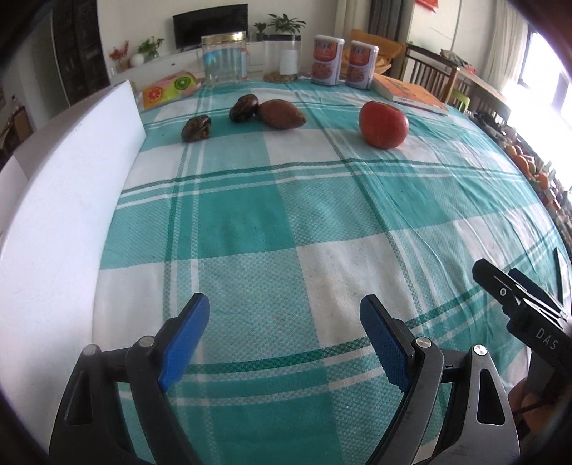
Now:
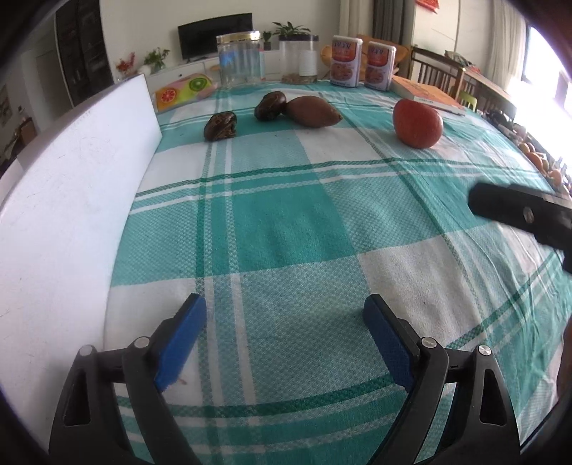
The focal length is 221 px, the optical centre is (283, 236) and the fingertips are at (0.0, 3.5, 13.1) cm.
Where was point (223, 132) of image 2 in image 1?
[199, 134]
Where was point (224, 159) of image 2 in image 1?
[197, 160]
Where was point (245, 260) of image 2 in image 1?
[203, 249]
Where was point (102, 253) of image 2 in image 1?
[93, 242]
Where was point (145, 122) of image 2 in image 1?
[130, 125]
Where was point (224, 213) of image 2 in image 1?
[191, 210]
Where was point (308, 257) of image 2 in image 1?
[253, 248]
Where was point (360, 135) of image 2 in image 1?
[325, 136]
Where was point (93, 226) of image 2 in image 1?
[86, 221]
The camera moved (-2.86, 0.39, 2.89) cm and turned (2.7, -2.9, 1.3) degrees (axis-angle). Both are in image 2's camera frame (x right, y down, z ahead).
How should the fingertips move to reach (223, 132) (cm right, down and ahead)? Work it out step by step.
In image 1: (199, 134)
Lens distortion: too large to triangulate
Depth ≈ 22.1 cm
Right of the camera ≈ -6.6 cm
Down from the camera ≈ -11.7 cm
Offset = (right, down, depth) - fingertips = (-6.6, -11.7, 22.1) - (0.0, 3.5, 13.1) = (-6.6, -15.2, 9.0) cm
If I closed now, would that point be between the fingertips? no
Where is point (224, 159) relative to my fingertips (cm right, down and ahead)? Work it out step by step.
In image 1: (197, 160)
Lens distortion: too large to triangulate
Depth ≈ 20.4 cm
Right of the camera ≈ -5.8 cm
Down from the camera ≈ -7.6 cm
Offset = (right, down, depth) - fingertips = (-5.8, -7.6, 20.4) - (0.0, 3.5, 13.1) = (-5.8, -11.1, 7.3) cm
If I closed now, would that point be between the fingertips? no
